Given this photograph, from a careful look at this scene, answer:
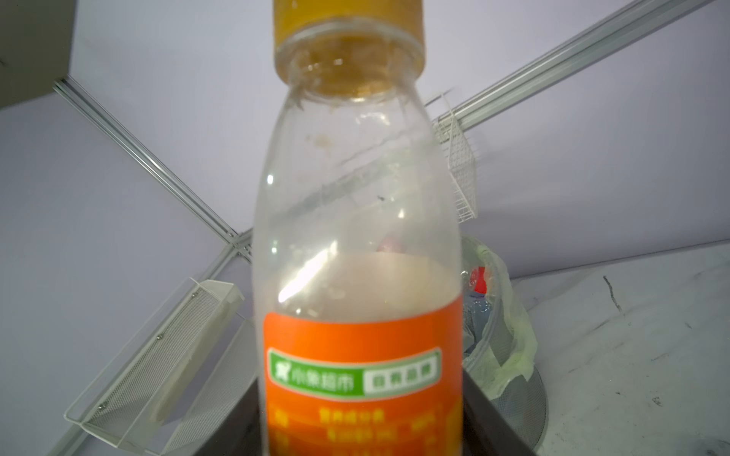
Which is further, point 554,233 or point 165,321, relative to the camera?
point 165,321

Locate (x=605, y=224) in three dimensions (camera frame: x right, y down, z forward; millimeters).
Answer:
(451, 7, 471)

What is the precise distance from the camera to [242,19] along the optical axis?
0.43m

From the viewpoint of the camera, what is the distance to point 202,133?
1.991ft

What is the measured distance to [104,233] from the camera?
61.6 cm

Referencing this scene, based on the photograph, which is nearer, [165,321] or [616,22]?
[616,22]

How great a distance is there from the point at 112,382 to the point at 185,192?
452 millimetres

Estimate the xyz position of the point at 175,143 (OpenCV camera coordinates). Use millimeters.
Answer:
(-477, -185, 658)

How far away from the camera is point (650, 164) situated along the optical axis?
1.290ft

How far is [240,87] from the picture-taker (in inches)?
19.88

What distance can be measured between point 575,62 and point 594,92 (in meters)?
0.06

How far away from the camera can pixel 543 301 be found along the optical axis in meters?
0.52

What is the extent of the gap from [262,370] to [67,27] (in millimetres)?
842

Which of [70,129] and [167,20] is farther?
[70,129]

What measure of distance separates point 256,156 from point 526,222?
604 mm

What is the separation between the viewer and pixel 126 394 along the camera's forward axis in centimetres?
55.2

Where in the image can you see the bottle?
(359, 236)

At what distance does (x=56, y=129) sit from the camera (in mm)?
603
